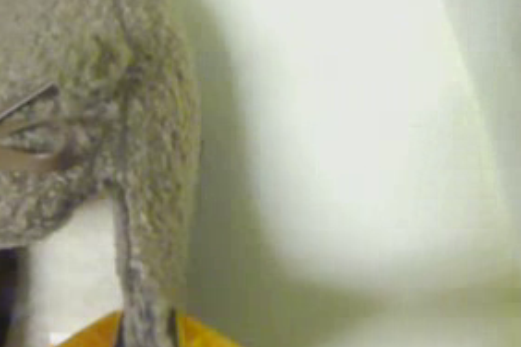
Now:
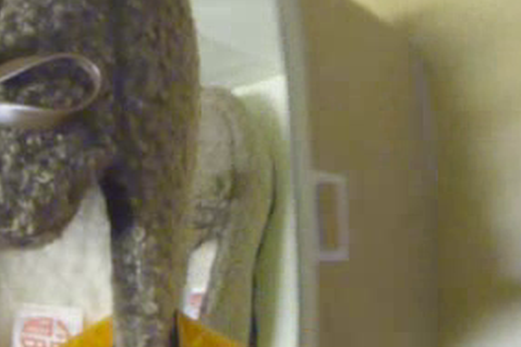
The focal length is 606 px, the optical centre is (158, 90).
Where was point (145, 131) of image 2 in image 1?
moved
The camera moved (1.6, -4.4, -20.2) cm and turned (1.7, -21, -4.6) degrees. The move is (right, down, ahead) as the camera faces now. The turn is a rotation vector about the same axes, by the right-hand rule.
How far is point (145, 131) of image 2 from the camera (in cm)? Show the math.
Same point in image 1: it moved, so can't triangulate
Estimated depth ≈ 12.7 cm
